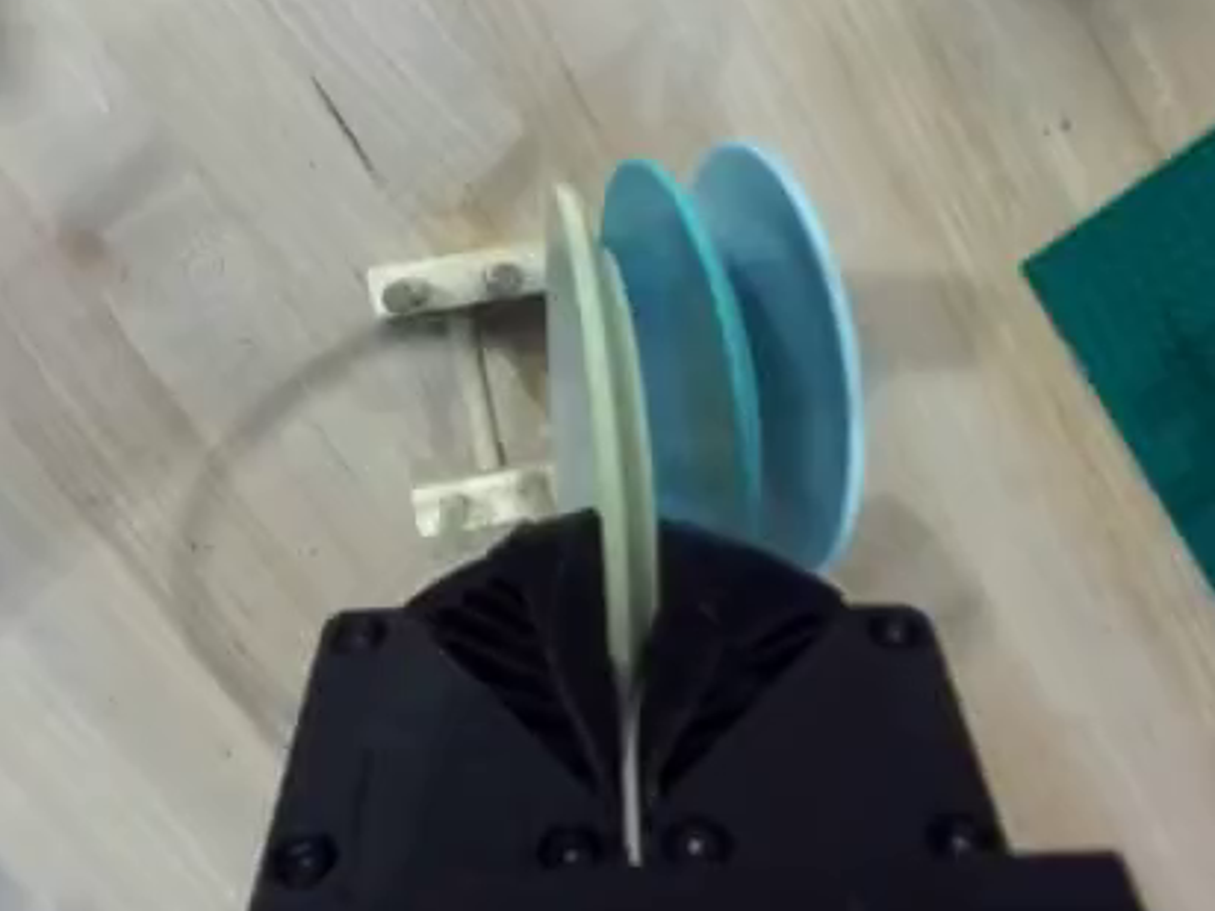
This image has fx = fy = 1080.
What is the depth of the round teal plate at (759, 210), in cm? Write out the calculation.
Physical size ≈ 9.9 cm
Opposite edges: (754, 149), (830, 563)
Apparent size = √((830 - 754)² + (563 - 149)²) = 421 px
Depth = focal length × physical size / apparent size = 1080 × 9.9 / 421 = 25.4 cm
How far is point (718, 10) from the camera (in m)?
0.332
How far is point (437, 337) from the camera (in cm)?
33.9
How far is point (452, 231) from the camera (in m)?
0.334
